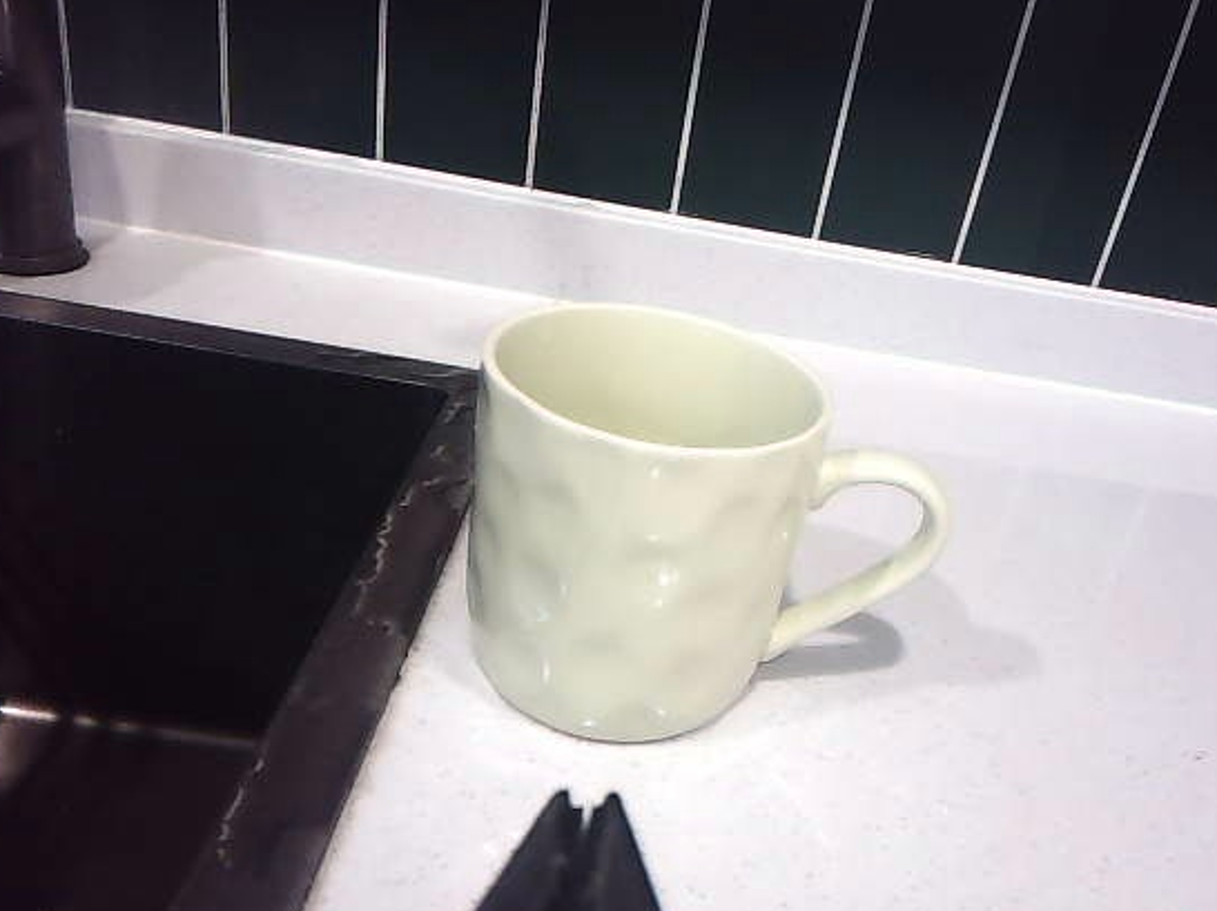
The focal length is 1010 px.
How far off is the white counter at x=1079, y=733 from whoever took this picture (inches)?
about 12.0 inches
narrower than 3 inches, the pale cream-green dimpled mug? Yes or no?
no
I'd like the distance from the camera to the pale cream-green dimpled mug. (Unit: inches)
about 9.1 inches
